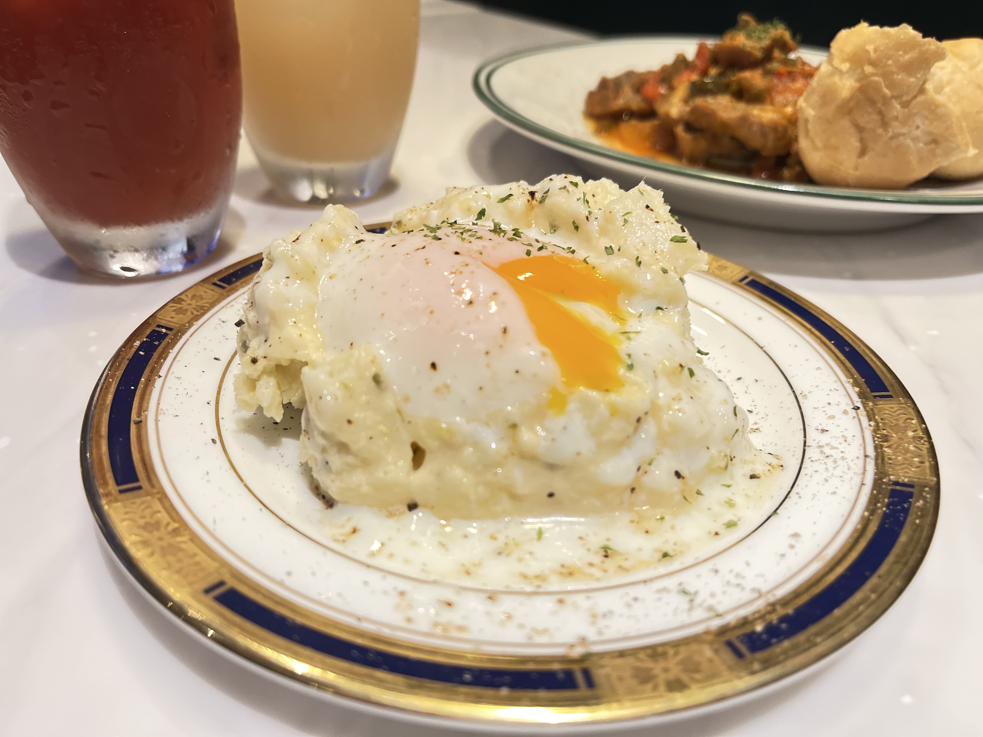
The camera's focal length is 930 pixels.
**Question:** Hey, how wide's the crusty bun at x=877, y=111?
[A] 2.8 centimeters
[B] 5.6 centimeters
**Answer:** B

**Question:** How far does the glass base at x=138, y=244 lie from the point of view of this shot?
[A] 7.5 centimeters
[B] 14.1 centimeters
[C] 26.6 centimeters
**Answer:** C

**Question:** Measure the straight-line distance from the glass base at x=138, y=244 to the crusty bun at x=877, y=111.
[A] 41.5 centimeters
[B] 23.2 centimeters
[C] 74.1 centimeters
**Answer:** B

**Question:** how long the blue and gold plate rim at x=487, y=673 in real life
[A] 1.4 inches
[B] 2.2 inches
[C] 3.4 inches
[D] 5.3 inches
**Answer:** D

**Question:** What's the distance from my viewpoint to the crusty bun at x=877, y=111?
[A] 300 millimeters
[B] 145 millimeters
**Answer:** A

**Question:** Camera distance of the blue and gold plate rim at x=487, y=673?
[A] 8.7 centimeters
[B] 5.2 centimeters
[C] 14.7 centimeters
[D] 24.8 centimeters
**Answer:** C

